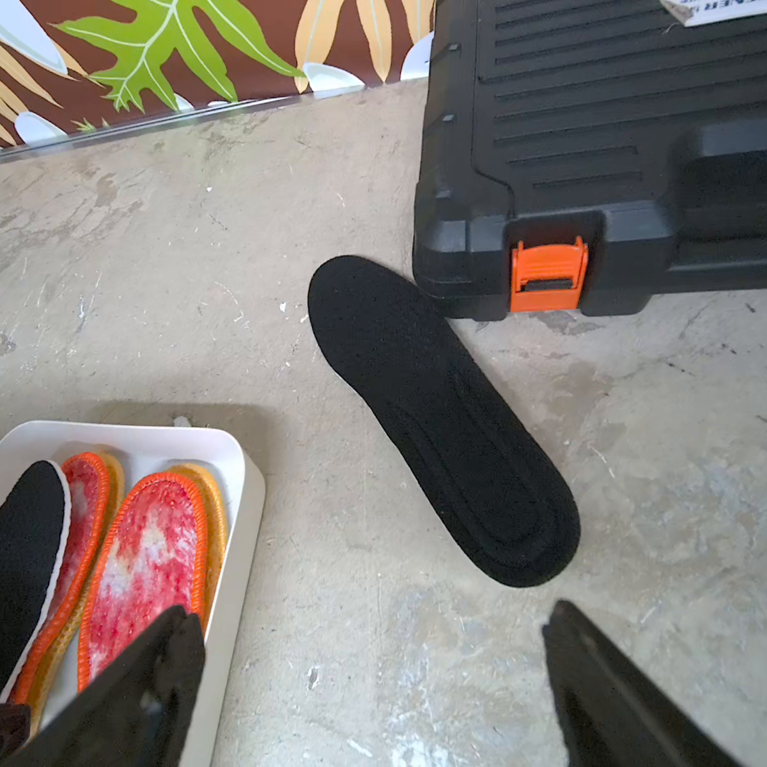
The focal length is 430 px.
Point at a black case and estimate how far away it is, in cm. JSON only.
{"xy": [762, 150], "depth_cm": 20.2}
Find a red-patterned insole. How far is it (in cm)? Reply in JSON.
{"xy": [144, 584], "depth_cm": 24.3}
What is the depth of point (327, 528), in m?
0.25
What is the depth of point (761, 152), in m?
0.20
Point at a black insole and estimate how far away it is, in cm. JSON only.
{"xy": [493, 486], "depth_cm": 23.4}
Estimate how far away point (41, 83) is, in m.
0.48
